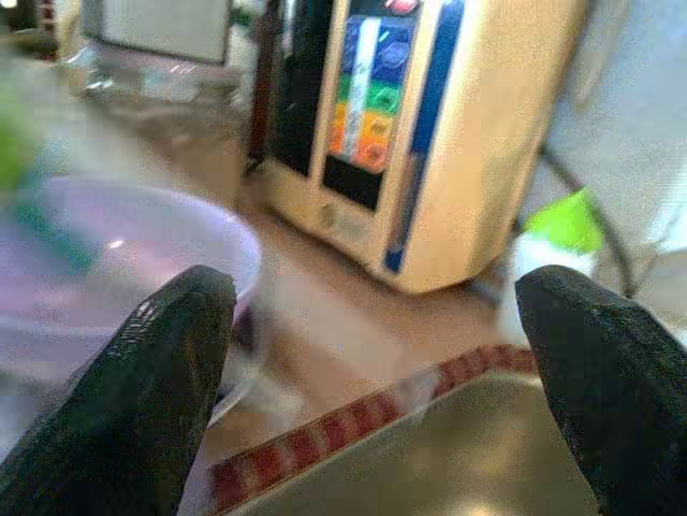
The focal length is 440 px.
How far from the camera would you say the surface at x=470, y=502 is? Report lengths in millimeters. The depth is 317 millimeters.
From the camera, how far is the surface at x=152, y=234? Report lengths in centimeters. Somewhere near 25 centimeters.
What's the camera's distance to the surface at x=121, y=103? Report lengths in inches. The surface at x=121, y=103 sits about 12 inches away.
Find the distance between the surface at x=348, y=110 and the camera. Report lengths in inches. Approximately 13 inches.
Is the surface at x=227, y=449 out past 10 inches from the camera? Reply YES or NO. NO
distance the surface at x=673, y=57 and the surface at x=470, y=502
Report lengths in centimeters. Best guess: 36 centimeters.
